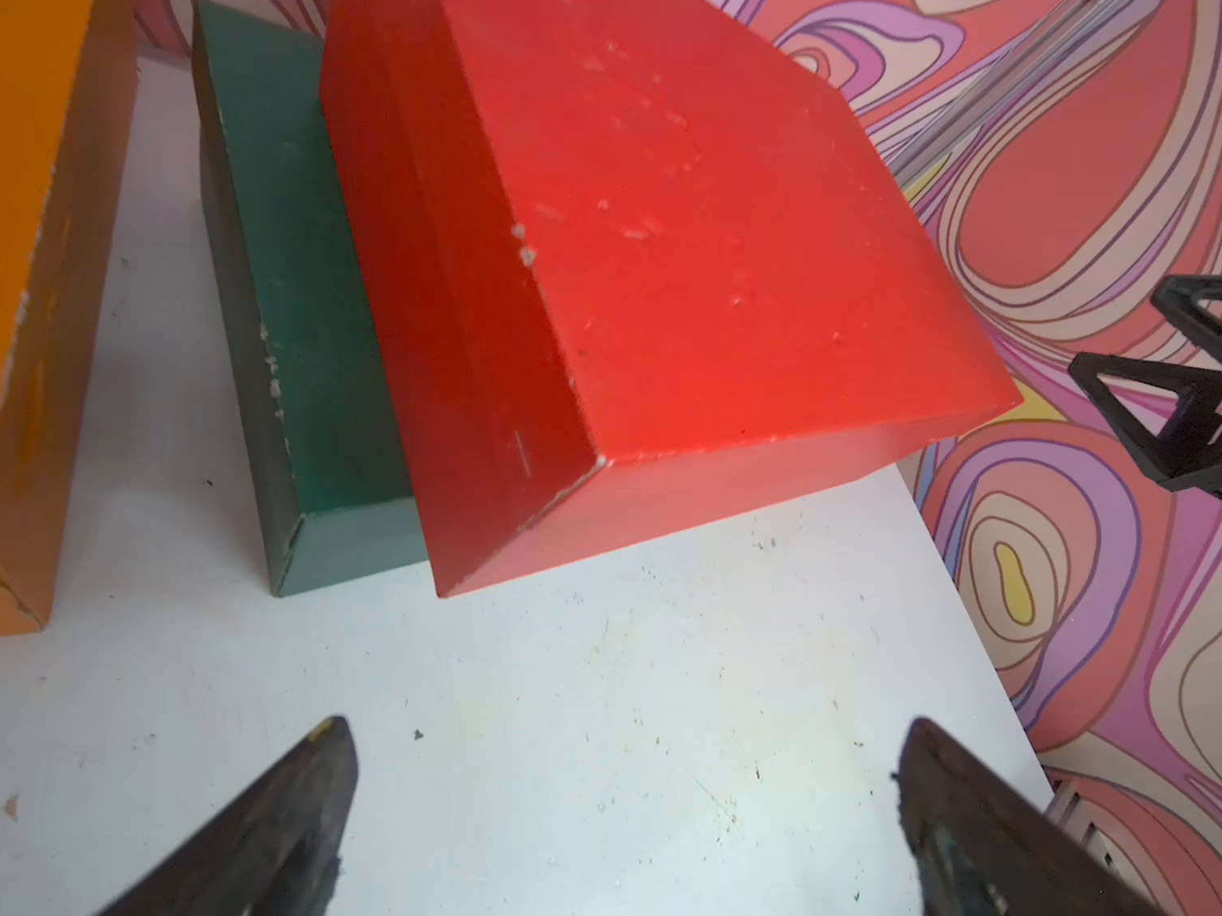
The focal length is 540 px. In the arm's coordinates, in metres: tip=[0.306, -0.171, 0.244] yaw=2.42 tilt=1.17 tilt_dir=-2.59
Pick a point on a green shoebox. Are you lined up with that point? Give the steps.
Green shoebox: at (321, 437)
Spot straight below the gripper: (334, 811)
Offset right in the picture ≈ -0.057 m
Offset up in the picture ≈ 0.103 m
Picture right, in the arm's axes = (cos(yaw), sin(yaw)) = (cos(2.42), sin(2.42)) = (-0.751, 0.661)
Picture up, in the arm's axes = (-sin(yaw), cos(yaw)) = (-0.661, -0.751)
Move = offset right × picture right + offset up × picture up = -0.057 × (-0.751, 0.661) + 0.103 × (-0.661, -0.751) = (-0.025, -0.115) m
Goal = tip + move = (0.306, -0.171) + (-0.025, -0.115) = (0.281, -0.286) m
Distance to move = √((-0.025)² + (-0.115)²) = 0.118 m
Lined up (within 0.02 m)? 0.118 ≥ 0.02, so no
